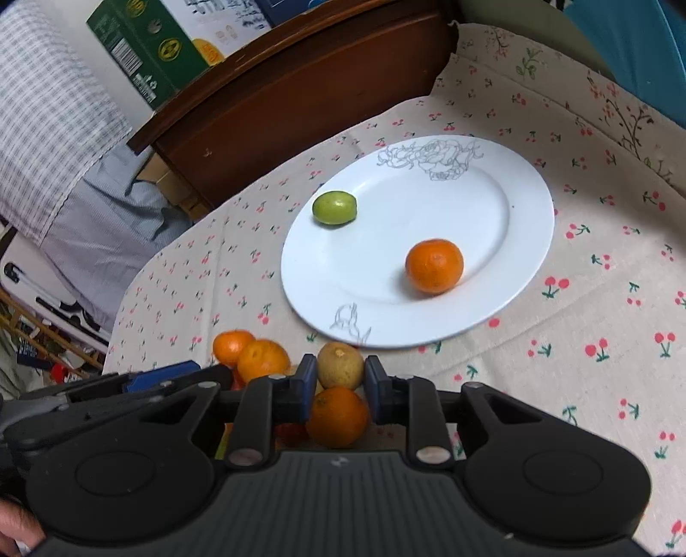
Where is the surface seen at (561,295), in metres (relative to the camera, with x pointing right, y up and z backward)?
(0.120, -0.004, -0.142)

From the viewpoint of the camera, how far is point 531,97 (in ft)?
0.664

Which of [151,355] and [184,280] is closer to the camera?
[151,355]

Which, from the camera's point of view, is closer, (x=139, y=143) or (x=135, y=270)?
(x=139, y=143)

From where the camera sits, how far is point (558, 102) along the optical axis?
0.580 feet

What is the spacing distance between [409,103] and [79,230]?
0.664 m

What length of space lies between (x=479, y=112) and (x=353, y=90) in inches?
6.32

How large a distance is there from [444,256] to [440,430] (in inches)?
4.50

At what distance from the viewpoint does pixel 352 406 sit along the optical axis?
137 mm

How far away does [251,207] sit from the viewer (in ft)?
1.191

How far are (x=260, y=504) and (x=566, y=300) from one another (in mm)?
168

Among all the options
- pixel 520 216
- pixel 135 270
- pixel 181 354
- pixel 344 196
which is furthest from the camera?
pixel 135 270

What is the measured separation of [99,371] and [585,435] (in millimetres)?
1127

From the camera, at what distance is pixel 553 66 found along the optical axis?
155 millimetres

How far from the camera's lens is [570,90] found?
153mm

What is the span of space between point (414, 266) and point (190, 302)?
0.245 metres

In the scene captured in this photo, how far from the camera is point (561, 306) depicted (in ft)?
0.457

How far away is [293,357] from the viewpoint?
0.688ft

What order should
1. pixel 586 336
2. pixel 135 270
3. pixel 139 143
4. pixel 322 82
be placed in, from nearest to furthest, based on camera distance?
pixel 586 336, pixel 322 82, pixel 139 143, pixel 135 270

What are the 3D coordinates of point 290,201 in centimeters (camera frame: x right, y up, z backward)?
(-5.2, 9.2, -32.8)

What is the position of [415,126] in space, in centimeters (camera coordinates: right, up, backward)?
(8.5, 17.8, -31.2)

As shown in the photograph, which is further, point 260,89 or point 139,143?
point 139,143

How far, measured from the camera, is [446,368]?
155 millimetres
